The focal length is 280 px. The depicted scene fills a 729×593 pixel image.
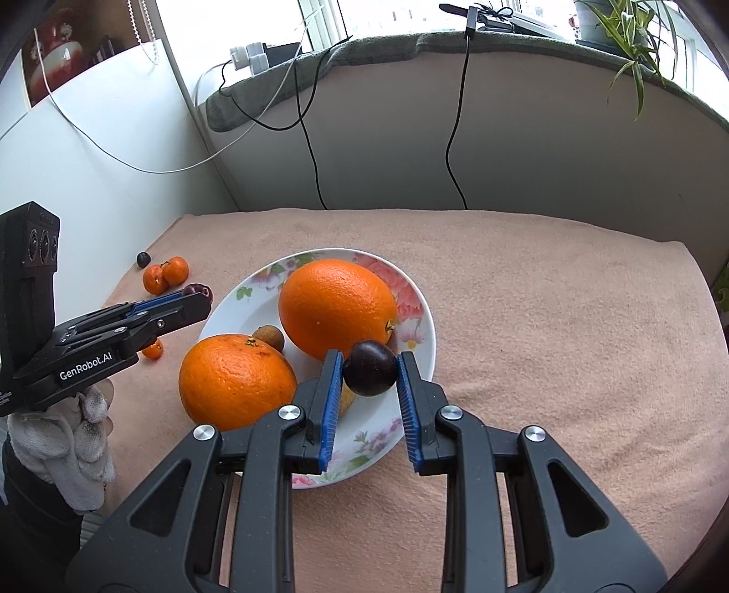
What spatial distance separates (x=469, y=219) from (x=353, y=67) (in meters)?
0.262

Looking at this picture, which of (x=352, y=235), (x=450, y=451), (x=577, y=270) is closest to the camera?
(x=450, y=451)

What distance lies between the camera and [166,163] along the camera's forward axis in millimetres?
403

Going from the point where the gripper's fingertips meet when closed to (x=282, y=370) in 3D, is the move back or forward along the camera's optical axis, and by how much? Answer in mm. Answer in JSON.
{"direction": "forward", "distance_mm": 21}

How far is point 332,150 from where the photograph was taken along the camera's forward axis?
0.404 m

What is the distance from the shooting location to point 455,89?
27.8 cm

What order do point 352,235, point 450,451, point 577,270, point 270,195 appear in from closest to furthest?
point 450,451, point 577,270, point 352,235, point 270,195

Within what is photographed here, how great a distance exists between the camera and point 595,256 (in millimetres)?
195

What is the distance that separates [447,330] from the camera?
191 millimetres

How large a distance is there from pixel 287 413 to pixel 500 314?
0.546 ft

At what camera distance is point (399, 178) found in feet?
1.330

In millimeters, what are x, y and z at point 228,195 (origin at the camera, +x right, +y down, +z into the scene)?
(-322, -217, 576)

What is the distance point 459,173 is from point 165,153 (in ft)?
1.753

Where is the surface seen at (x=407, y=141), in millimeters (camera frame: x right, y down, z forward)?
(59, -207, 355)

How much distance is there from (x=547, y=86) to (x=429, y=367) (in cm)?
36.0

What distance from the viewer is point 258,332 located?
191mm

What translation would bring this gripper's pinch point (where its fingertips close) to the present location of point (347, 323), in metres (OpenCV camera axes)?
(-0.011, -0.018, 0.017)

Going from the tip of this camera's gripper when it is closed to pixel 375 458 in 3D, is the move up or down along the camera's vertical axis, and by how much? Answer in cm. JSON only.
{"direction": "down", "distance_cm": 4.5}

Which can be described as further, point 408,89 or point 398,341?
point 408,89

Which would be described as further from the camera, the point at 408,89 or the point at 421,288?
the point at 408,89

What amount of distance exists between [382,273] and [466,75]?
28.4 centimetres

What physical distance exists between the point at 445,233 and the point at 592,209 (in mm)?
288

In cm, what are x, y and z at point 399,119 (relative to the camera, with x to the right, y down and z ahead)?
(4.6, -23.2, 33.5)

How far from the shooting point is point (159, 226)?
424 millimetres

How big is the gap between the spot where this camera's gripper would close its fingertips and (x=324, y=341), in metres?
0.034

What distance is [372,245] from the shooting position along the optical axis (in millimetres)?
268

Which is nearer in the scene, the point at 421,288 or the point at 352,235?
the point at 421,288
